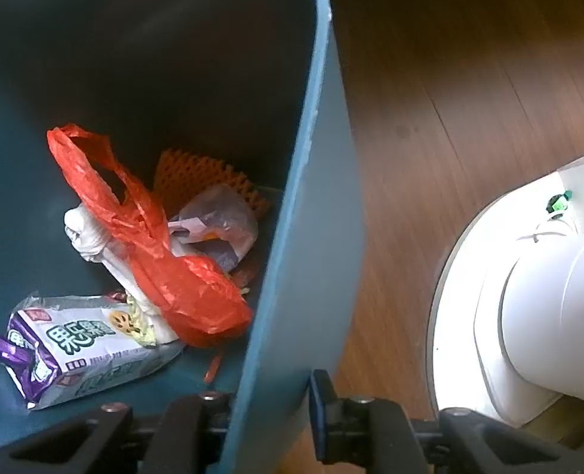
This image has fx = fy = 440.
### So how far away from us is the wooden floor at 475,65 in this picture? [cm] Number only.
48

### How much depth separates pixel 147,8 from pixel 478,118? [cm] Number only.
32

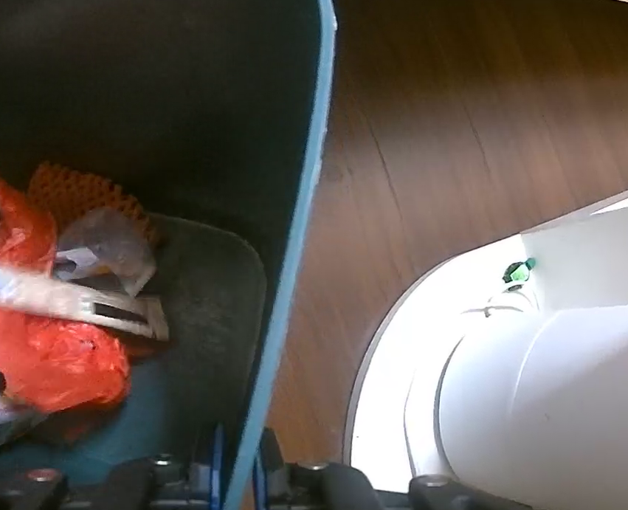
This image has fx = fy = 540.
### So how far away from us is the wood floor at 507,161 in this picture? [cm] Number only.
58

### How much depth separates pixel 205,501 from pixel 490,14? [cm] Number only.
52

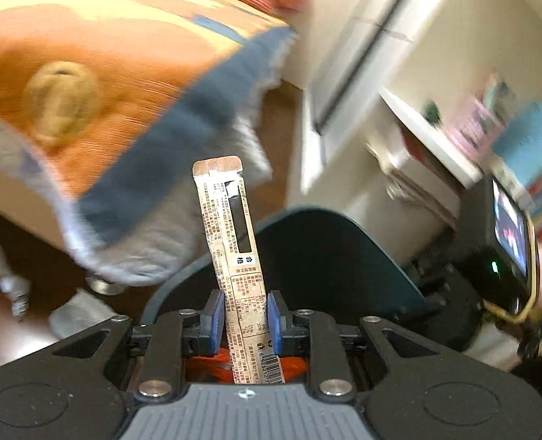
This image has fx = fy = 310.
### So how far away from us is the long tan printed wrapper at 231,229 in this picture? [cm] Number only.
13

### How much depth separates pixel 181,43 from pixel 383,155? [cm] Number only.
24

